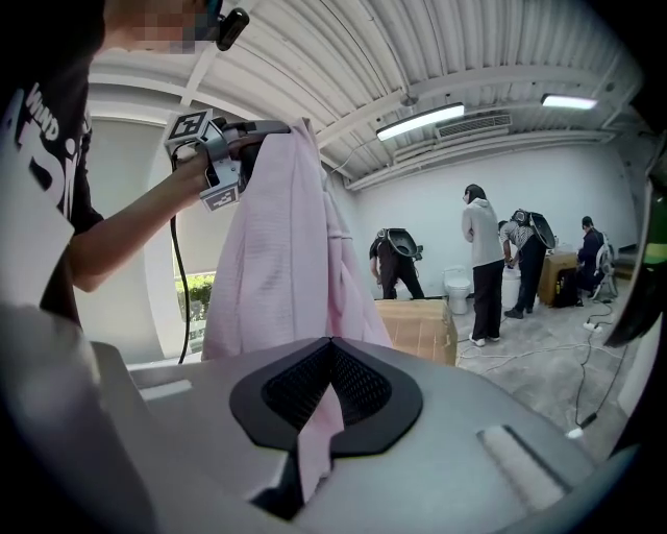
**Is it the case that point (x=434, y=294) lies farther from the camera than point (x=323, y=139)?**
yep

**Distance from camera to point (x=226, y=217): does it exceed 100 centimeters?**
yep

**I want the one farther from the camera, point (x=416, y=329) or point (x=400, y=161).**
point (x=400, y=161)

